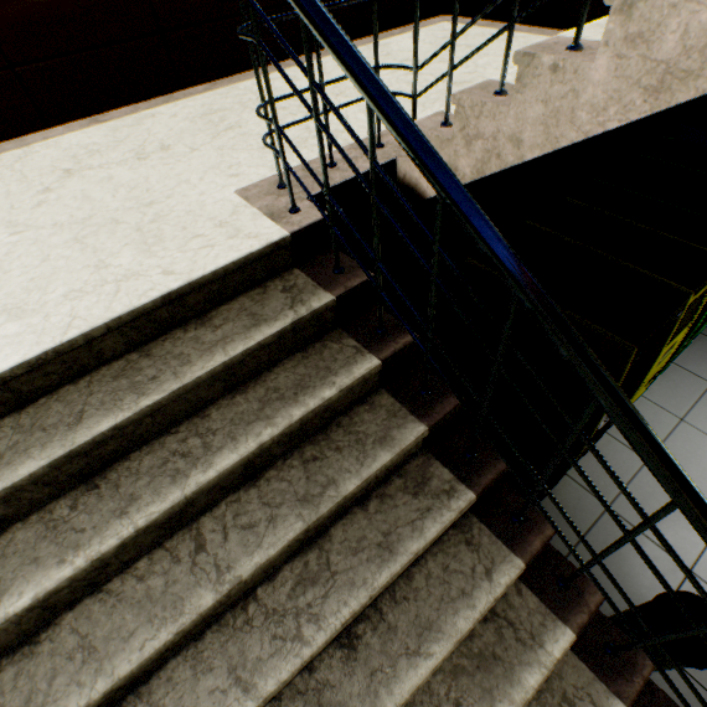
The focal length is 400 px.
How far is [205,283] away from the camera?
1.61 metres

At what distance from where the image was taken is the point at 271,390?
162 centimetres

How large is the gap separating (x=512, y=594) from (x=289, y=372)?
53.2 inches

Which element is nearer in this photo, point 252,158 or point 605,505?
point 605,505

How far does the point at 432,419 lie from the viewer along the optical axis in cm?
166

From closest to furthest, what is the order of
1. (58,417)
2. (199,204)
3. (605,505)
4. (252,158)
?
(605,505) → (58,417) → (199,204) → (252,158)

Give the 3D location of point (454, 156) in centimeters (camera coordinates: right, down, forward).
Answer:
(47, -90, 187)

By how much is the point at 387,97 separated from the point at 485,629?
6.34 feet

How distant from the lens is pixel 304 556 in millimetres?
1507

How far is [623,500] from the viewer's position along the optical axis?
8.31ft

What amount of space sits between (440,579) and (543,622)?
1.55 feet

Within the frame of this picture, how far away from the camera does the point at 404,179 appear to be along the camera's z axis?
220cm

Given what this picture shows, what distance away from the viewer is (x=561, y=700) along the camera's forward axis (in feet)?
5.02

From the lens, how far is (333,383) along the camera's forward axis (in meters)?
1.62

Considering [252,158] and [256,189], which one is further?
[252,158]

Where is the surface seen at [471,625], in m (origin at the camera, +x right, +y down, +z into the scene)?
(0.45, 1.03, 1.45)

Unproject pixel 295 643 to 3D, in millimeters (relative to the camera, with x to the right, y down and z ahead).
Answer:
(-197, 995, 1320)

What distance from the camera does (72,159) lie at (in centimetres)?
252

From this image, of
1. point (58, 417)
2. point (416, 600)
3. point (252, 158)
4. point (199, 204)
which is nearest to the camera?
point (58, 417)

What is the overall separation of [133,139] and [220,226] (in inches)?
55.7

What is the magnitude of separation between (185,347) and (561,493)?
8.18 feet

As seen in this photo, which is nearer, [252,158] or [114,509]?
[114,509]

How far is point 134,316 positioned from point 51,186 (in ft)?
4.58
